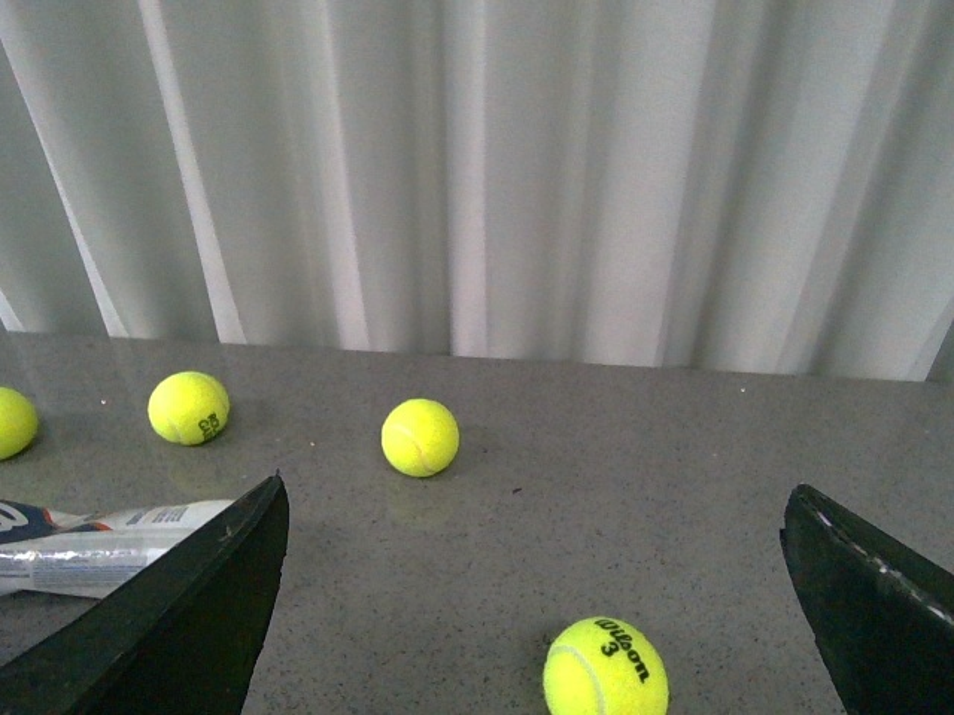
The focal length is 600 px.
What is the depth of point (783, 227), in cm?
62.2
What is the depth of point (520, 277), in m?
0.68
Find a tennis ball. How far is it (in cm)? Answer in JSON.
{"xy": [604, 669], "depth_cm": 31.0}
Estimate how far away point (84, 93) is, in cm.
60.4
